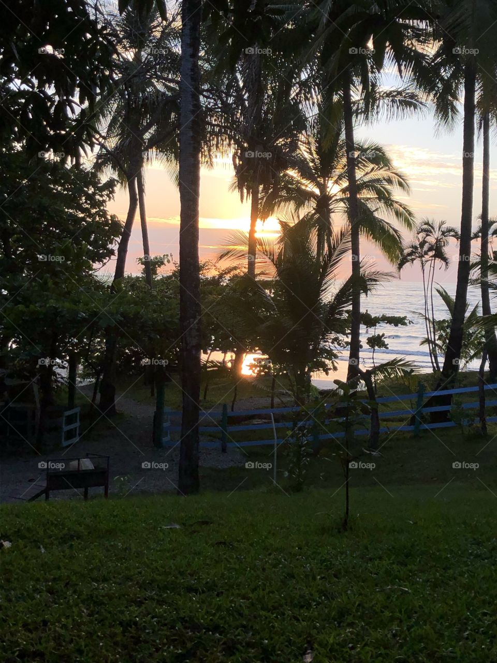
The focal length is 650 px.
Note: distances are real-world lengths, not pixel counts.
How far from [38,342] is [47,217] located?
117 inches

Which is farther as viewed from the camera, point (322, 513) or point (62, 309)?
point (62, 309)

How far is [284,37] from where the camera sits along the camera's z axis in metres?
11.4

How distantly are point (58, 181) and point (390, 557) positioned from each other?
13.4 meters

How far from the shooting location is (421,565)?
18.9 ft

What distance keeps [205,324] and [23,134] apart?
12.1m

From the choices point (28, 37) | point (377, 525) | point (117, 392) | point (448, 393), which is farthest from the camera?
point (117, 392)

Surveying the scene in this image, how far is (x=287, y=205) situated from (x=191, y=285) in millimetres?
14764

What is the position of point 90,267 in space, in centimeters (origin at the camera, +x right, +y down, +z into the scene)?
(-154, -63, 631)

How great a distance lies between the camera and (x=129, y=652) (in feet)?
14.1

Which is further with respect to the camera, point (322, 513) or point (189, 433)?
point (189, 433)

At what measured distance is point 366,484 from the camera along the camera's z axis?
12.6m

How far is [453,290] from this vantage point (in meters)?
79.1

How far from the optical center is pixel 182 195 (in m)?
10.8

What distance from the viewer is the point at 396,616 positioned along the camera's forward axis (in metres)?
4.71

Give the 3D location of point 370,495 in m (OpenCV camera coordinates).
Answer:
(1.90, 2.55, 10.02)

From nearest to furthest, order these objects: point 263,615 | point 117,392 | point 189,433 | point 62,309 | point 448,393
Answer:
point 263,615
point 189,433
point 62,309
point 448,393
point 117,392

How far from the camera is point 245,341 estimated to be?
16078mm

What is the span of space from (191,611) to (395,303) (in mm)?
64633

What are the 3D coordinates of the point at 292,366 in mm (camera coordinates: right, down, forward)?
(954, 764, 13922)

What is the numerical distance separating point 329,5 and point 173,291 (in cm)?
1455

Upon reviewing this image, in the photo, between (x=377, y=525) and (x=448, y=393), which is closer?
(x=377, y=525)

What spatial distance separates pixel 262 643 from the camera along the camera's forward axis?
14.3 ft
